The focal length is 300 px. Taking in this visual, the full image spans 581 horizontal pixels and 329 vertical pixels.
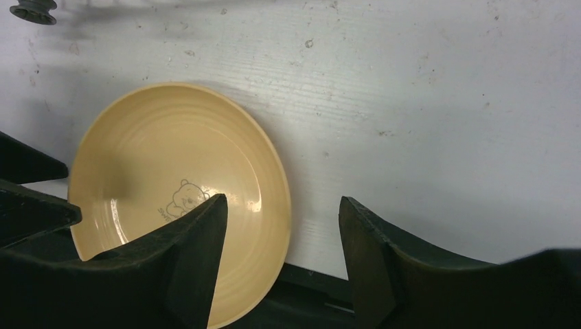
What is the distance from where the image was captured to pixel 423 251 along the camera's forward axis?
7.9 centimetres

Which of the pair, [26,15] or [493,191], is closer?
[493,191]

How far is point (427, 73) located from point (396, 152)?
60mm

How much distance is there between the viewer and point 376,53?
220 millimetres

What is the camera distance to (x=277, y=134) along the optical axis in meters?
0.240

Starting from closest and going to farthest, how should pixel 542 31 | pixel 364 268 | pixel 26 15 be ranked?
1. pixel 364 268
2. pixel 542 31
3. pixel 26 15

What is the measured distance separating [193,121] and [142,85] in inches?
2.53

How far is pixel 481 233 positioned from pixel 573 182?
6.6 centimetres

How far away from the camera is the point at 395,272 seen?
7.3cm

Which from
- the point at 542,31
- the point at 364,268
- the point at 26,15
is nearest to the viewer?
the point at 364,268

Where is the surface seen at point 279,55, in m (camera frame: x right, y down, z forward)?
(-0.009, -0.087, 0.236)

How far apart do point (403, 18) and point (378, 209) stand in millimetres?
141

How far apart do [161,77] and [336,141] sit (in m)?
0.163

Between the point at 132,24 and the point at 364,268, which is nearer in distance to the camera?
the point at 364,268

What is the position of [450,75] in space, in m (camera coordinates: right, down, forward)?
(0.113, -0.063, 0.210)

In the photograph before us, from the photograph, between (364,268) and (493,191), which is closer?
(364,268)

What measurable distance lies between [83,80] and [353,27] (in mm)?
250

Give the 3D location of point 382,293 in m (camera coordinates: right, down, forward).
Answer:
(0.025, 0.036, 0.082)

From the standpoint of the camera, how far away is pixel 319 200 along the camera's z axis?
0.772 feet

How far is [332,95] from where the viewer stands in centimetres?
22.9

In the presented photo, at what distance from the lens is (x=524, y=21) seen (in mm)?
199

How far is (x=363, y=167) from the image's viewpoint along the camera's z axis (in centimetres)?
22.7

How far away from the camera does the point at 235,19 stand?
242 millimetres
